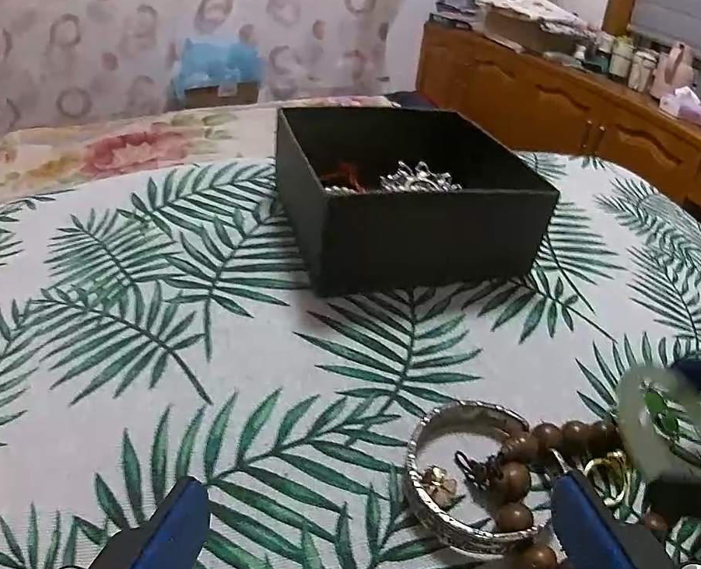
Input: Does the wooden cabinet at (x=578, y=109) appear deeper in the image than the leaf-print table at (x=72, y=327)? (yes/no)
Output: yes
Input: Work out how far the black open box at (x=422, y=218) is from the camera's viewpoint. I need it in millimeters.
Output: 215
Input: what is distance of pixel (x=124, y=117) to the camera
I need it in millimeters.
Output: 1812
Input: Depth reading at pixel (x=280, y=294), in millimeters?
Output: 231
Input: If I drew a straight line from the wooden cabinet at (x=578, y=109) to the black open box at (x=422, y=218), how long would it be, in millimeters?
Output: 1507
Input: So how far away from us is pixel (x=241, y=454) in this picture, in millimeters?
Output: 160
